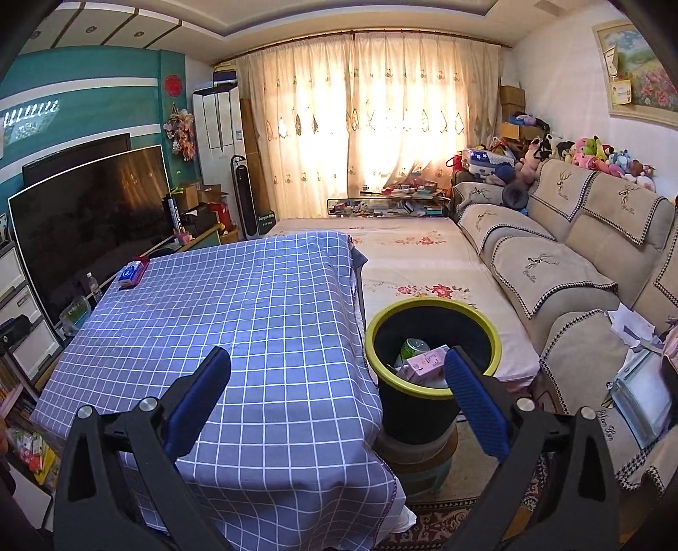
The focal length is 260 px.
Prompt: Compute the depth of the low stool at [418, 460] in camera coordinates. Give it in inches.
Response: 18.4

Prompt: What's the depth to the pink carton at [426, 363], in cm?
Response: 41.0

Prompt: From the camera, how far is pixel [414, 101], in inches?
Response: 88.2

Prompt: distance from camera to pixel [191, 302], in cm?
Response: 45.9

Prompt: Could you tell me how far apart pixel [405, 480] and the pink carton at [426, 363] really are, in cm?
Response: 37.0

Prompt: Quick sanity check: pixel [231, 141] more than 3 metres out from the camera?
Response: nope

